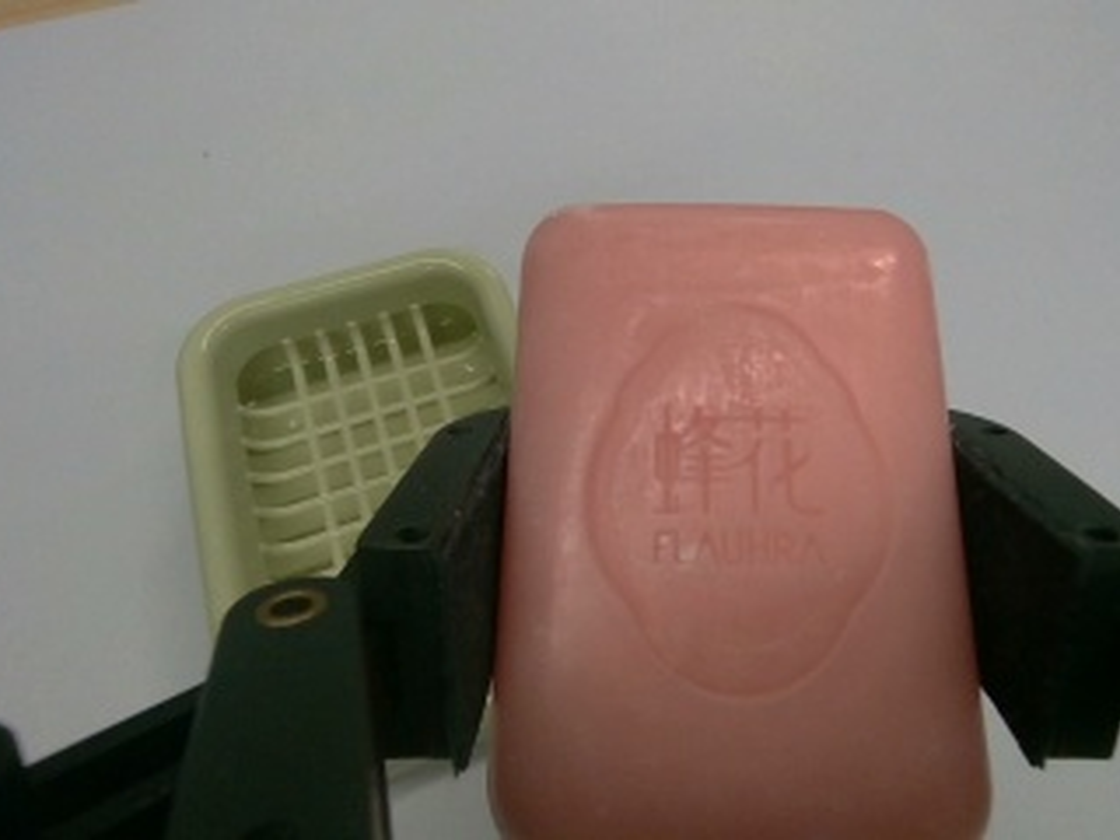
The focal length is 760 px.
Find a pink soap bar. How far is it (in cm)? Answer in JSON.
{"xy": [736, 677], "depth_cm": 6.8}
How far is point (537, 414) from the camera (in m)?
0.075
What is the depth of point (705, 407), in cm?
7.4
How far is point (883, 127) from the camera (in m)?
0.281
